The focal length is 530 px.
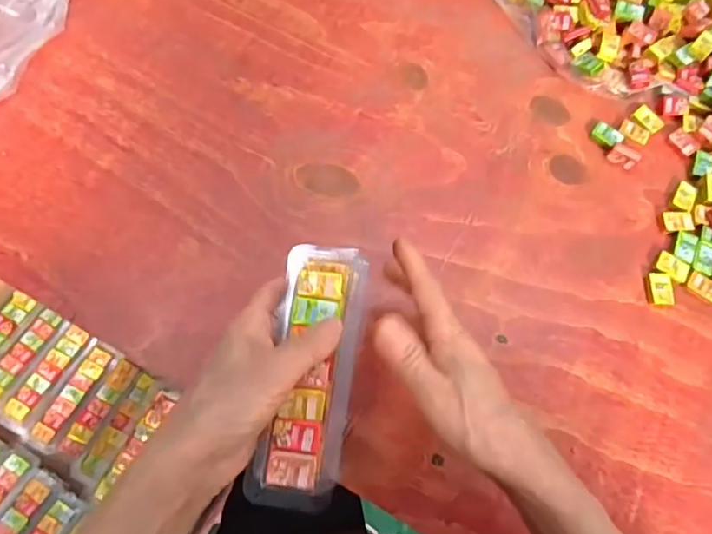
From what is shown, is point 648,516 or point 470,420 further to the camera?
point 648,516

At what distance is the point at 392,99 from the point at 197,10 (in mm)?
193

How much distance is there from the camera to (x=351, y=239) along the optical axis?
1.385ft

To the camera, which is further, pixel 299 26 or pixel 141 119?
pixel 299 26

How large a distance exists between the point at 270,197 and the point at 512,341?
0.718 feet

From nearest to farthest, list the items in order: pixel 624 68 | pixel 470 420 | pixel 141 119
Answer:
pixel 470 420 < pixel 141 119 < pixel 624 68

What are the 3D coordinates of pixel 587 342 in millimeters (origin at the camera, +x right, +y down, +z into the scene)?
(177, 58, 408)

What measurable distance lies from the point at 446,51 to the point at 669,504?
0.407 meters

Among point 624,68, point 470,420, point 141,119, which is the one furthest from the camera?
point 624,68

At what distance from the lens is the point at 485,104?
1.567 feet

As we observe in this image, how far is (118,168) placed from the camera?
1.392 ft

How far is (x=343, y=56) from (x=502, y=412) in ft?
1.128

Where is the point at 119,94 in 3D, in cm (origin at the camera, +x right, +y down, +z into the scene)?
(-19.7, -14.4, 44.8)

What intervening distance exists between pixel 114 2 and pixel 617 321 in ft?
1.655

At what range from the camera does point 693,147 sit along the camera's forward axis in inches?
18.38

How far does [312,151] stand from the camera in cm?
44.6

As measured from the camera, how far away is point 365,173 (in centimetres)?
44.4

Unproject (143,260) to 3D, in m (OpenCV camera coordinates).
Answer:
(-0.159, -0.005, 0.401)

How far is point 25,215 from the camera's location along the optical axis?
1.331 ft

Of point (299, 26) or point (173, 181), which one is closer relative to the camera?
point (173, 181)

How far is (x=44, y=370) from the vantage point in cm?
64.0

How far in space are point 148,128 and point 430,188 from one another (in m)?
0.236

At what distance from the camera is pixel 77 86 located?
447mm
